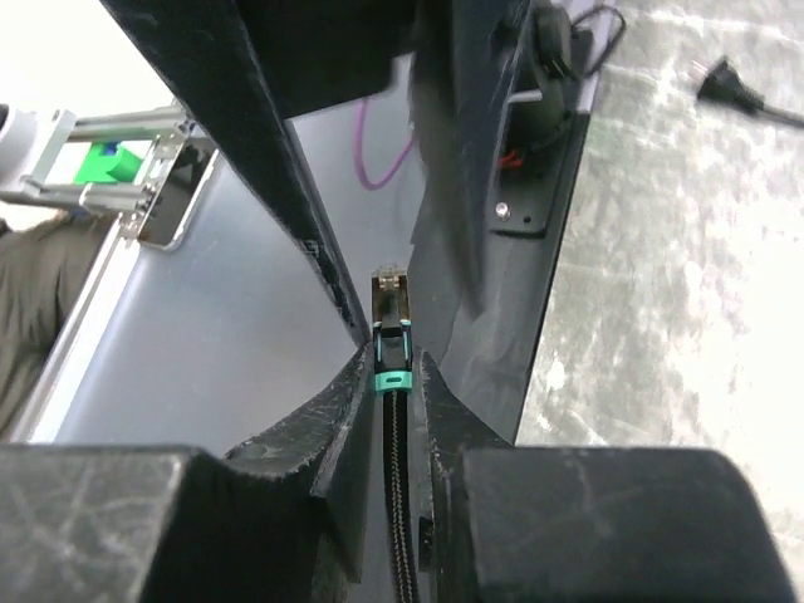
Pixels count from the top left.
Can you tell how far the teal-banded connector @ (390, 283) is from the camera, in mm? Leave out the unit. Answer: 154
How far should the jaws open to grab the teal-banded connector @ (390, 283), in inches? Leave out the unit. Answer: 0.4
